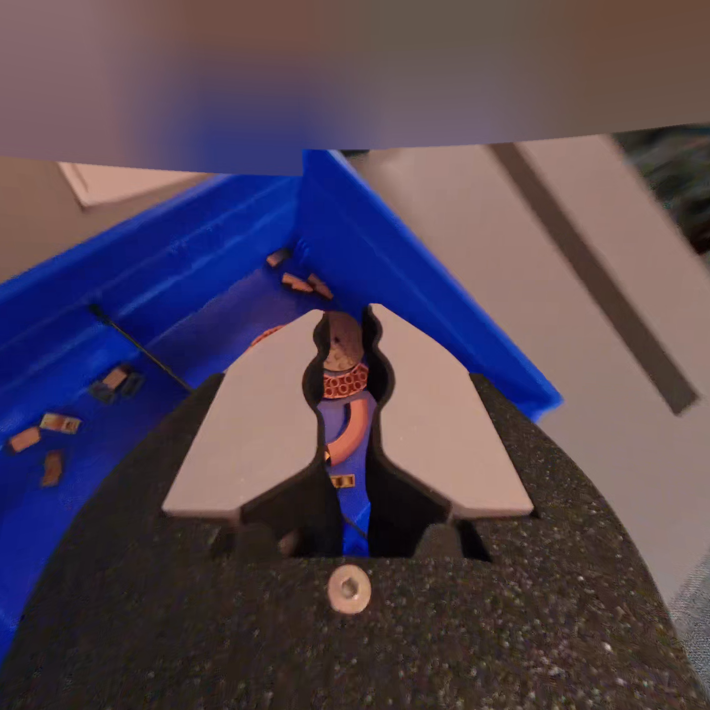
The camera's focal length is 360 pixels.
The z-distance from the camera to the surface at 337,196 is 21.3 cm.
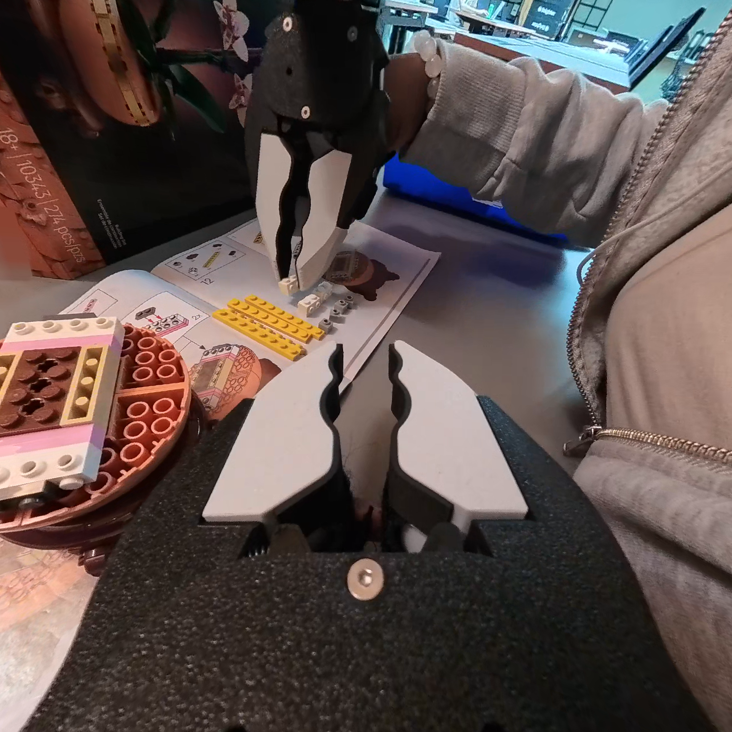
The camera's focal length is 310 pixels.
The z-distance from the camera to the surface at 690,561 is 10.4 cm.
